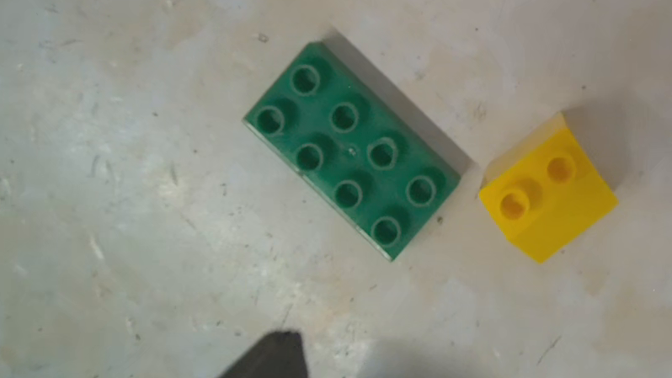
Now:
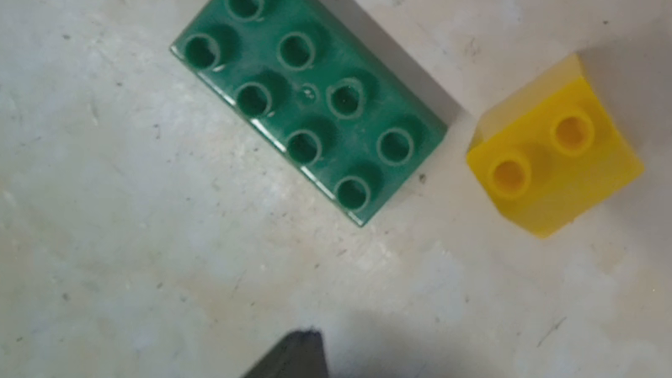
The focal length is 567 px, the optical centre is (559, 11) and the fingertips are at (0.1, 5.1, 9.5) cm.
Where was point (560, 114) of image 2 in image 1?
[550, 156]
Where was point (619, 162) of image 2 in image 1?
[599, 197]
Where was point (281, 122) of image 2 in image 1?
[329, 175]
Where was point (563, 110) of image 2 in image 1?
[552, 153]
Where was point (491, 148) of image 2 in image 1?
[497, 185]
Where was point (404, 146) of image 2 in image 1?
[427, 191]
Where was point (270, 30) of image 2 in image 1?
[322, 102]
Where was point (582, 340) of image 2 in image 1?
[575, 356]
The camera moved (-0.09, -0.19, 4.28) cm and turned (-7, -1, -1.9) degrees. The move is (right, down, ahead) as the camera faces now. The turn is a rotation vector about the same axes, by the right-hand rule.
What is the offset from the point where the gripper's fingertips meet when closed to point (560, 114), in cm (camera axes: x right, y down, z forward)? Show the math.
In image 1: (550, 156)
Lens distortion: small, but non-square pixels can throw off triangulation
Depth ≈ 12.4 cm
Right of the camera ≈ 0.0 cm
Down from the camera ≈ 2.1 cm
From the fingertips = (right, down, depth) - fingertips = (0.0, 2.1, 12.4) - (0.1, 5.1, 9.5) = (-0.1, -3.0, 2.9) cm
Is that point where the fingertips would close? no
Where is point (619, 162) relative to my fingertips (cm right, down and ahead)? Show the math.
In image 1: (599, 197)
Lens distortion: small, but non-square pixels can throw off triangulation
Depth ≈ 13.3 cm
Right of the camera ≈ 1.4 cm
Down from the camera ≈ 3.3 cm
From the fingertips = (right, down, depth) - fingertips = (1.4, 3.3, 13.3) - (0.1, 5.1, 9.5) = (1.3, -1.8, 3.8) cm
Is that point where the fingertips would close? no
